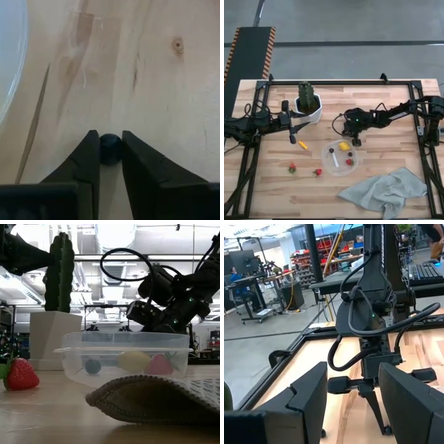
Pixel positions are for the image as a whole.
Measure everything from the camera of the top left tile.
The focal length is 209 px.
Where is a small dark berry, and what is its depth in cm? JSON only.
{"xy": [110, 148], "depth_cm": 10.5}
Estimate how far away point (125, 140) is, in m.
0.094
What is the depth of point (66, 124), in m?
0.119
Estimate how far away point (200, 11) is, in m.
0.157
